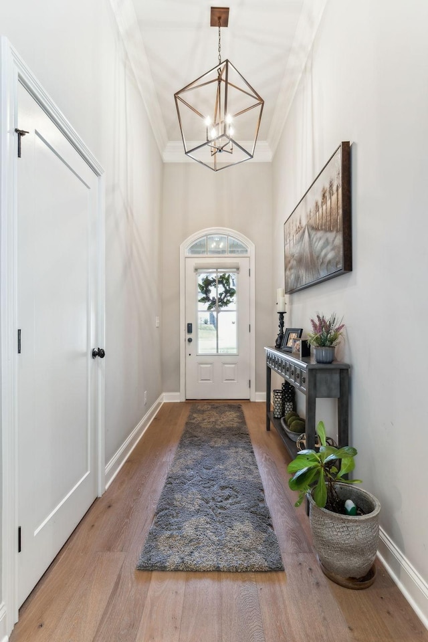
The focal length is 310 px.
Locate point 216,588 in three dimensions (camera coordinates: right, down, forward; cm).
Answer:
(1, 109, 127)

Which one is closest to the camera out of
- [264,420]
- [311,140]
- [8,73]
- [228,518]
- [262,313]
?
[8,73]

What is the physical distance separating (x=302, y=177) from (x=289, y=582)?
109 inches

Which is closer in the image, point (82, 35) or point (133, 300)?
point (82, 35)

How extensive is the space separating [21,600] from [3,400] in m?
0.78

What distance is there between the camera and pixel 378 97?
4.74ft

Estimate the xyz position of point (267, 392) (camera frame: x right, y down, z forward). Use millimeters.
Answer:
(528, 708, 3090)

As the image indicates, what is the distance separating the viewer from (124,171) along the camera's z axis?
2.54 metres

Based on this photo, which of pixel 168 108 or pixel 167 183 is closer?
pixel 168 108

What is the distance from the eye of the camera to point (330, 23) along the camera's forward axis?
2037mm

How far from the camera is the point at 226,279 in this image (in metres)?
4.13

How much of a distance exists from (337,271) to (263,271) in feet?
7.67

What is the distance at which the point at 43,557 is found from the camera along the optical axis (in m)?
1.33

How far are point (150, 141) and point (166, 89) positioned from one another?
1.69 feet

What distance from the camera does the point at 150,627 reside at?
3.59ft

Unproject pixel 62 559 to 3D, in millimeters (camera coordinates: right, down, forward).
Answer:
(-695, 1094, 1427)

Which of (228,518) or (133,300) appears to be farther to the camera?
(133,300)

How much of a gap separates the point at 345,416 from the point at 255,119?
344 centimetres

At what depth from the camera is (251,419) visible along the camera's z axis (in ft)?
11.2

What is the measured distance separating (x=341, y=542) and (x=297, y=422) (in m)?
1.23

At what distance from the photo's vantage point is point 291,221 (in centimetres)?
296

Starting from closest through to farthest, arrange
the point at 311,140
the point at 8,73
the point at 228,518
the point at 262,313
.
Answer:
1. the point at 8,73
2. the point at 228,518
3. the point at 311,140
4. the point at 262,313

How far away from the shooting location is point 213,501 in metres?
1.84
